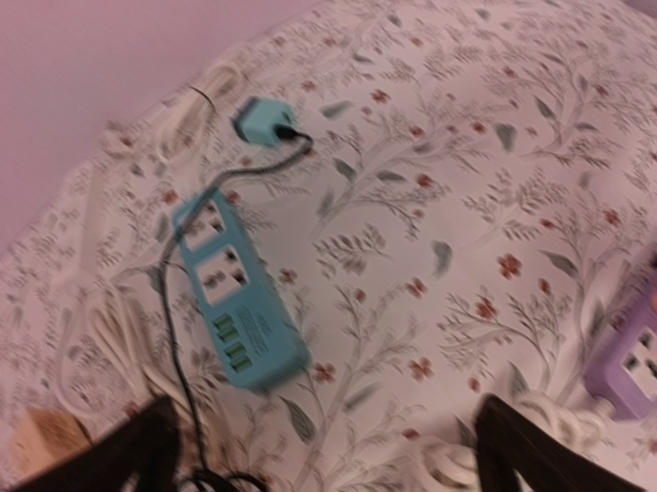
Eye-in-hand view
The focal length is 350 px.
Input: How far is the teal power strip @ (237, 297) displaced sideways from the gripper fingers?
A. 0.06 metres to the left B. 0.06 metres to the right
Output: A. 0.06 metres to the left
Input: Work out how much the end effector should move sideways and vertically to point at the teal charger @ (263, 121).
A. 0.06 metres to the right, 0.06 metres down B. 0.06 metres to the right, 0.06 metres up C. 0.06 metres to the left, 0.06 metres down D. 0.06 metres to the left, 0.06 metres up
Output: D. 0.06 metres to the left, 0.06 metres up
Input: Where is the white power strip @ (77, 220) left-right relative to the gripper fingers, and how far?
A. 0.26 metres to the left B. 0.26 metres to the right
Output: A. 0.26 metres to the left
